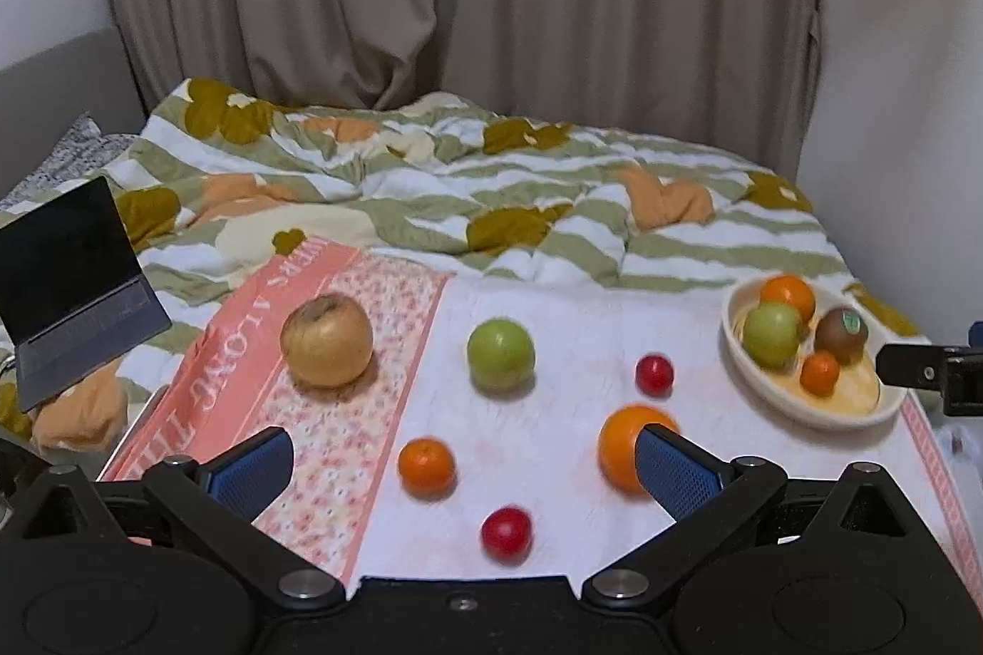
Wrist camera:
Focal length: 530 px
Question: If the image were displayed upside down on a monitor, which of the green apple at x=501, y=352 or the small glossy red fruit at x=505, y=535 would a viewer see further down the screen?
Answer: the green apple

Question: With scissors working down from the picture's top, which of the green apple or the small glossy red fruit at x=505, y=535 do they reach first?
Answer: the green apple

